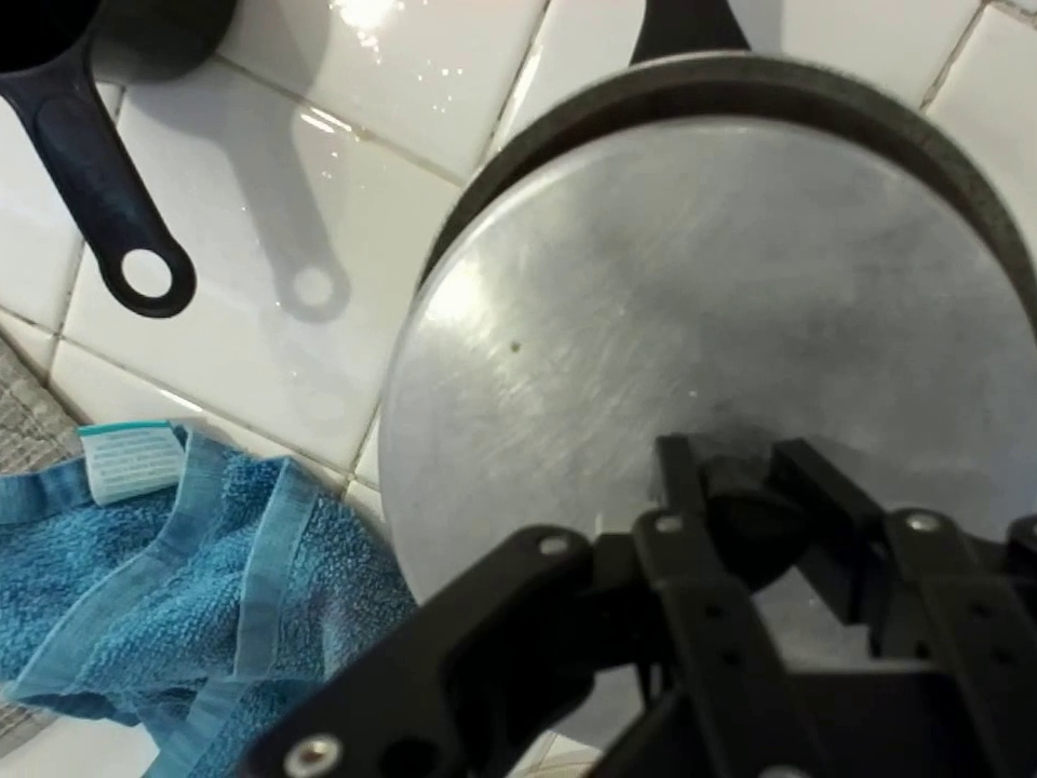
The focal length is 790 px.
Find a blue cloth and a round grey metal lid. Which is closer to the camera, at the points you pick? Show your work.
Blue cloth: pixel (163, 612), depth ≈ 25.0 cm
Round grey metal lid: pixel (719, 284), depth ≈ 15.7 cm
Compare the depths: 15.7 < 25.0
Answer: round grey metal lid
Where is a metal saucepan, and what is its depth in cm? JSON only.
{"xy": [28, 47], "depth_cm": 22.1}
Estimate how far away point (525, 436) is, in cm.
17.0
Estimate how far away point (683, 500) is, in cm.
13.8
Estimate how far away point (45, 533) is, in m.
0.27
